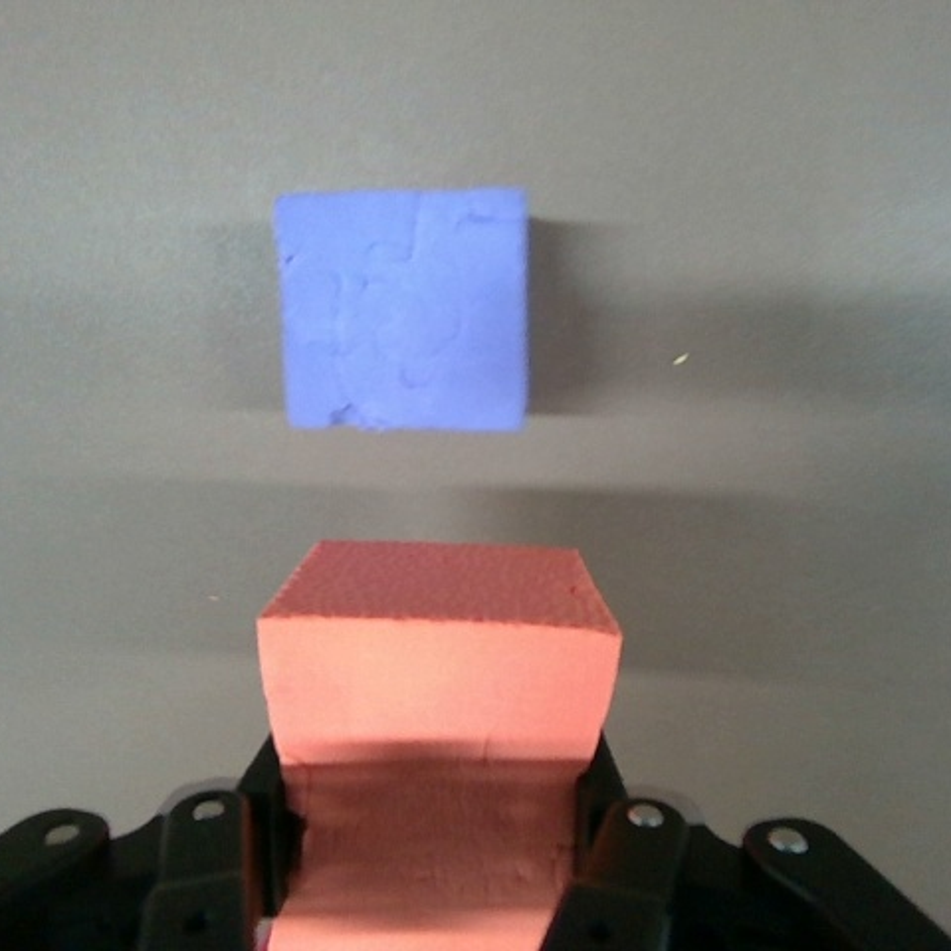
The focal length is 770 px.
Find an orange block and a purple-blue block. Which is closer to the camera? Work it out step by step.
Orange block: at (440, 674), depth: about 12.5 cm
Purple-blue block: at (401, 282), depth: about 18.7 cm
Comparison: 12.5 < 18.7
Closer: orange block
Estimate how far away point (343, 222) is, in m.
0.185
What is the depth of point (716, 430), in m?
0.249
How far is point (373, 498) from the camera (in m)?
0.262
